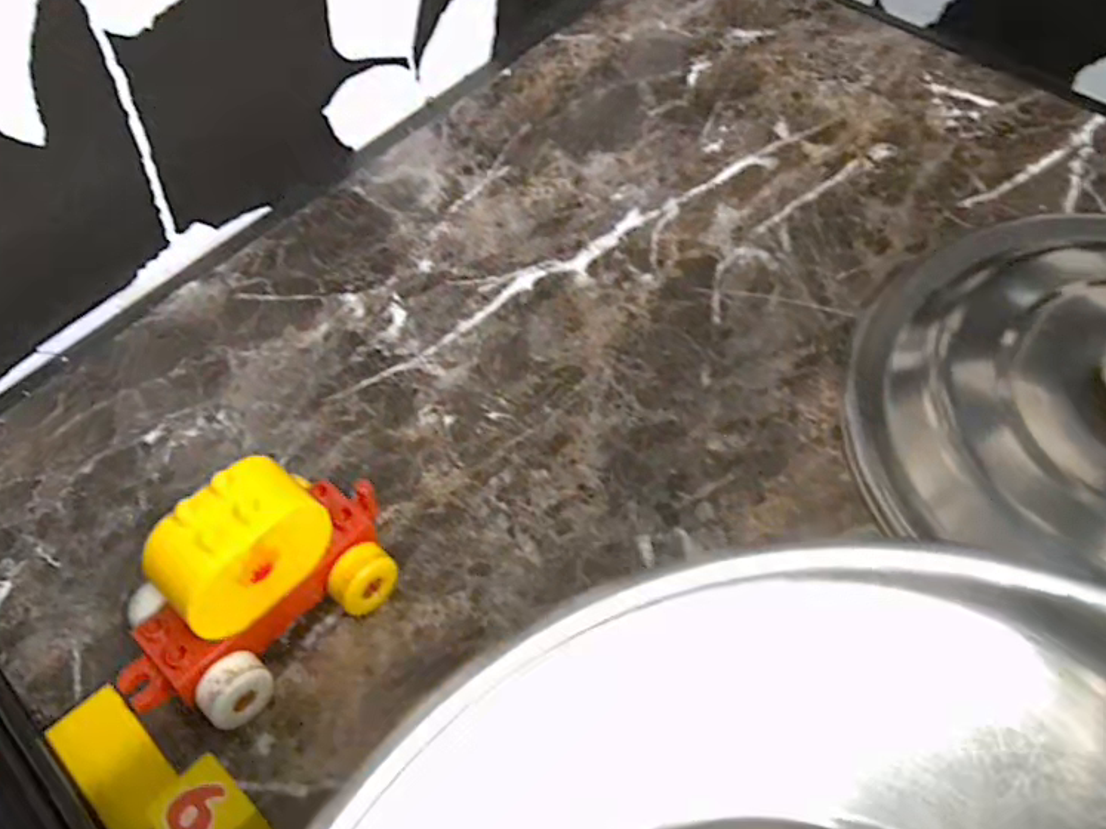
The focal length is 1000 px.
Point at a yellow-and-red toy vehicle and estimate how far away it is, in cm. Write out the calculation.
Pixel: (259, 545)
Edge pixels: (122, 694), (359, 483)
Apparent size = sqrt((359 - 122)^2 + (694 - 483)^2) = 317 px
Real size: about 11.8 cm
Depth = focal length * real size / apparent size = 1000 * 11.8 / 317 = 37.2 cm
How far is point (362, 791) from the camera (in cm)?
19.4
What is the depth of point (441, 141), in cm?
58.3
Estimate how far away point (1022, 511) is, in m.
0.412
